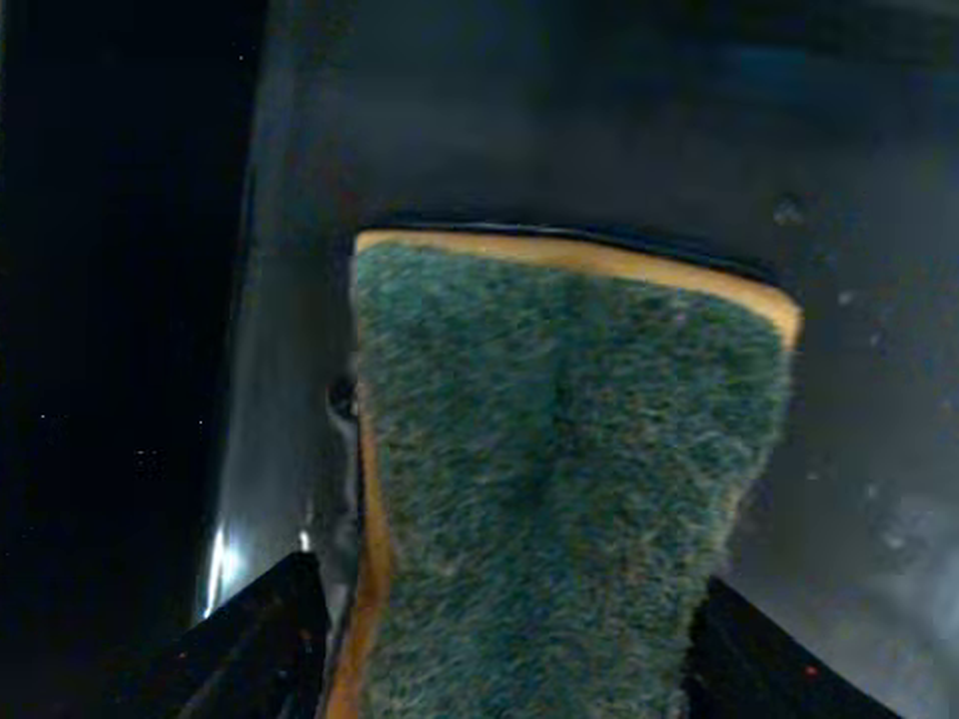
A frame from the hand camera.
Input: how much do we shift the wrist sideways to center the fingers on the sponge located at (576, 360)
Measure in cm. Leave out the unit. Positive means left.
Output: -1.2
